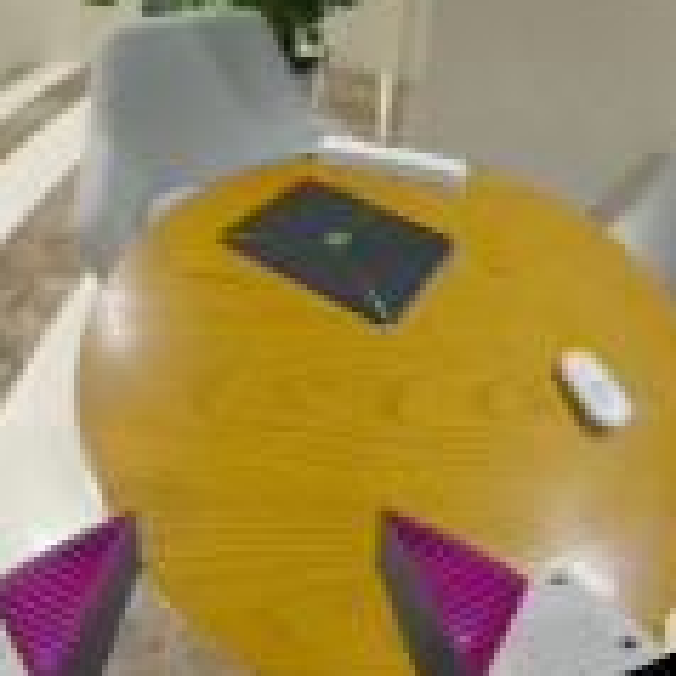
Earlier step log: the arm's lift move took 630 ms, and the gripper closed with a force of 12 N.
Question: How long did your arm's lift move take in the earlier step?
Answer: It took 630 ms

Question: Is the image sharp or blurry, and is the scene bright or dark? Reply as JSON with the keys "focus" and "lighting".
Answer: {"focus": "blurry", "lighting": "bright"}

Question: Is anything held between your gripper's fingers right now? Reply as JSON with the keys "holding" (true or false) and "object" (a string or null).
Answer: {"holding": false, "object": null}

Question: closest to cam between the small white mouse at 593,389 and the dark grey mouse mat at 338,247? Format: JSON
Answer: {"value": "small white mouse"}

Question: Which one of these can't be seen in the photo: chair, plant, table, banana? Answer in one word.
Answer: Banana

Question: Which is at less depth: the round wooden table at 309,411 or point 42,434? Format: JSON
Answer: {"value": "round wooden table at 309,411"}

